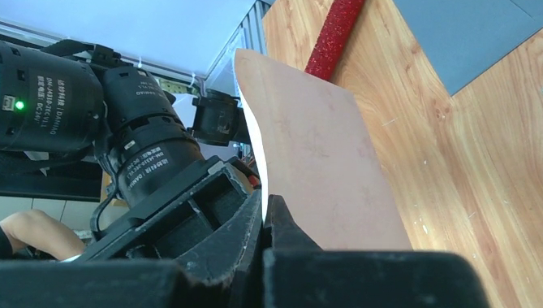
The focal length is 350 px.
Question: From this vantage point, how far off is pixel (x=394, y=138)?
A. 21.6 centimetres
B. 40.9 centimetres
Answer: B

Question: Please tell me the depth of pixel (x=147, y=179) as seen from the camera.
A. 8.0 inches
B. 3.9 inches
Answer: A

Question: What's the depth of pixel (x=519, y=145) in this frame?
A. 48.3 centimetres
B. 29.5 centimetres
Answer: B

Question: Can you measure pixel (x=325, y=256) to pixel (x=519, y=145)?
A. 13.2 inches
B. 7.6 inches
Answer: A

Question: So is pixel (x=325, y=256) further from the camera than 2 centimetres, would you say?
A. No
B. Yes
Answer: B

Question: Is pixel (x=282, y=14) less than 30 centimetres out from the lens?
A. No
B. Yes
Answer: A

